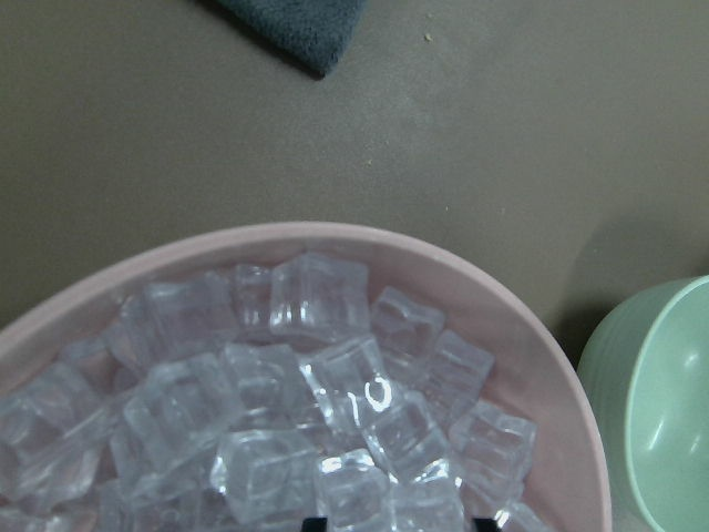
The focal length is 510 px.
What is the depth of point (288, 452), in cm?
15.5
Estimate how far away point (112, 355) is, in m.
0.141
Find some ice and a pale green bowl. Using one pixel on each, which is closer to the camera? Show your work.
Ice: at (318, 293), depth ≈ 15.3 cm
Pale green bowl: at (663, 459), depth ≈ 29.7 cm
Depths: 15.3 < 29.7
Closer: ice
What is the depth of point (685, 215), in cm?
32.8
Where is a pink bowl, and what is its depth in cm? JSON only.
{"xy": [533, 381], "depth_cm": 16.9}
